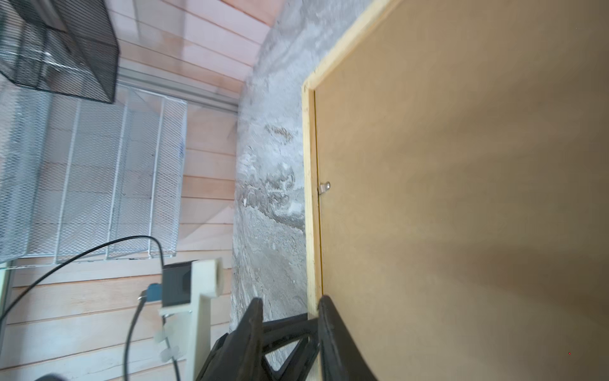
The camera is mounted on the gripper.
<question>Estimate how far from the lens pixel column 174, row 107 is. Report lengths in centimeters.</question>
<answer>Approximately 47.6cm</answer>
<question>Does the gap between the lens and pixel column 333, row 13 exceed 50cm?</question>
<answer>Nope</answer>
<question>Where along the depth axis is pixel column 364, row 83, counting from the camera, in centimeters?</question>
<answer>Approximately 17.5cm</answer>
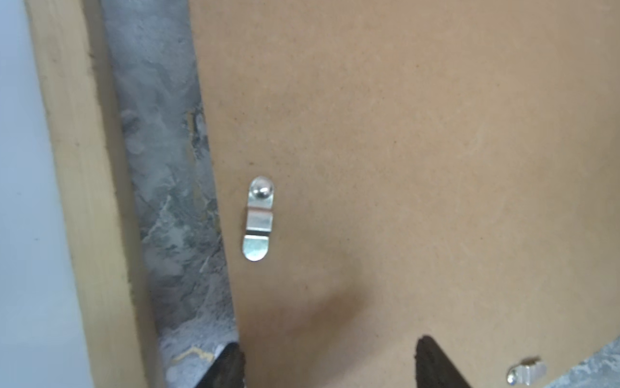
<question>Estimate how far from the lens pixel column 277, row 48 is. Report lengths in centimeters.</question>
<answer>Approximately 10.9cm</answer>
<question>Does the gap between the lens and pixel column 174, row 78 exceed 5.2cm?</question>
<answer>Yep</answer>
<question>Where along the depth axis is pixel column 230, row 211, counting from the camera, in centimeters?</question>
<answer>Approximately 11.0cm</answer>
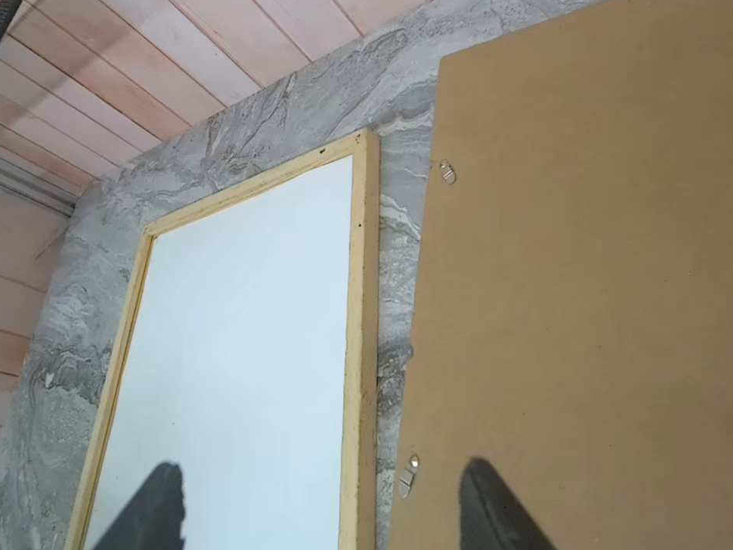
<question>Estimate how far from the lens pixel column 554, row 498 is. Report lengths in centimeters.</question>
<answer>Approximately 29.4cm</answer>
<question>Does the gap between the lens and pixel column 214, row 503 exceed 30cm?</question>
<answer>Yep</answer>
<question>Where along the depth axis is pixel column 494, row 60, counting from the camera, in centimeters?</question>
<answer>Approximately 39.9cm</answer>
